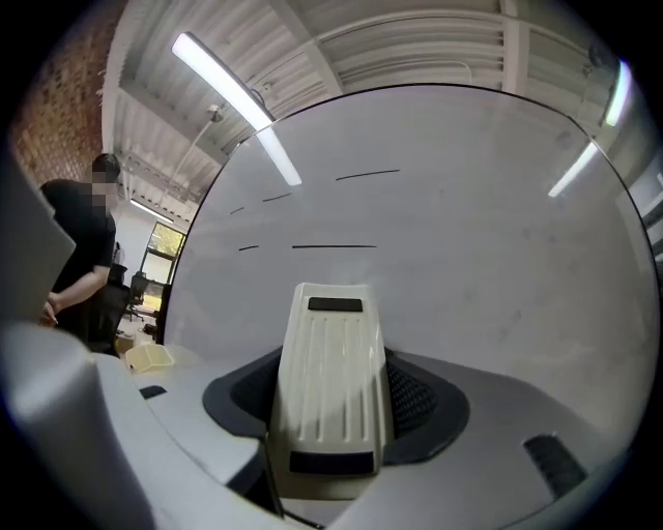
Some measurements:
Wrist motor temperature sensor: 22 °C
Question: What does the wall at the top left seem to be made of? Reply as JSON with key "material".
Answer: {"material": "brick"}

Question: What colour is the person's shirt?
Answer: Black

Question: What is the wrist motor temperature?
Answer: 22 °C

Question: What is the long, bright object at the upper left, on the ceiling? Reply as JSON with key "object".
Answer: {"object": "ceiling light"}

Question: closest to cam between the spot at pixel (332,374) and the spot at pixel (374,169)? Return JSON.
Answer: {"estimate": "spot at pixel (332,374)"}

